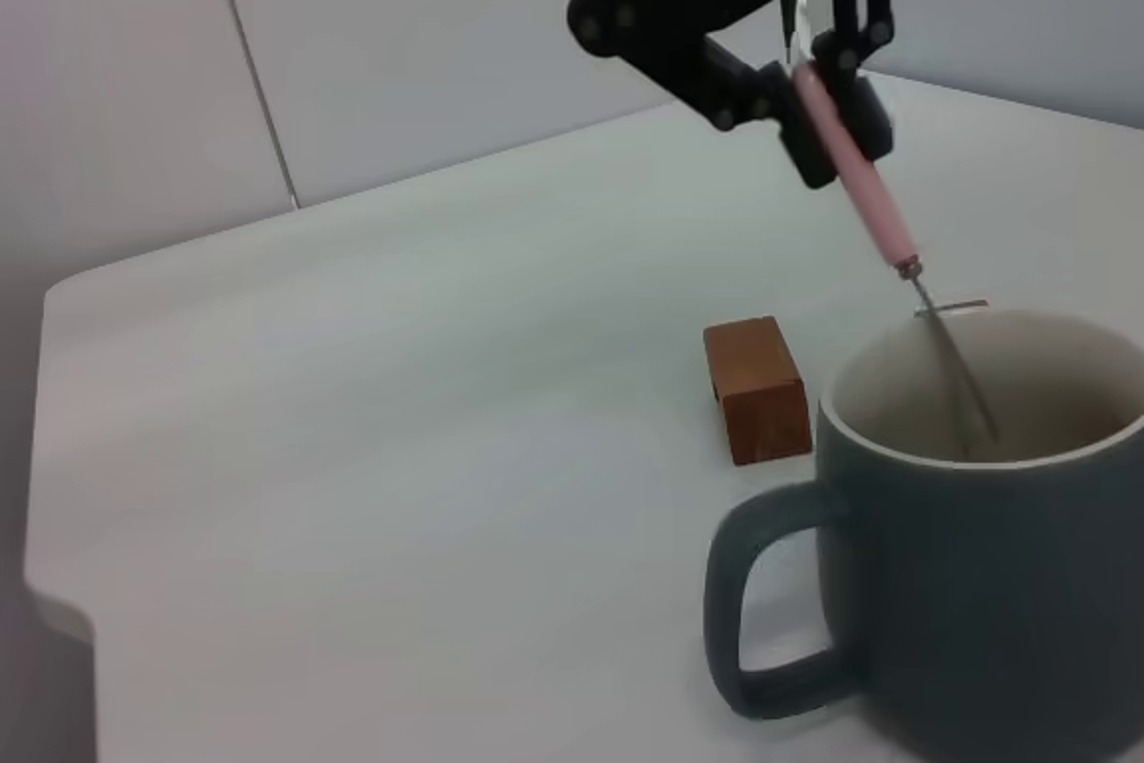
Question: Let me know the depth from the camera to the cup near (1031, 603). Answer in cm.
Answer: ~26.7 cm

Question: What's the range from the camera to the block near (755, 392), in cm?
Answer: ~41.8 cm

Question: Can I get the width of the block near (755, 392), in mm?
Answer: ~30 mm

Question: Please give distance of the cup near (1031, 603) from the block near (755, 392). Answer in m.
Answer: ~0.162 m

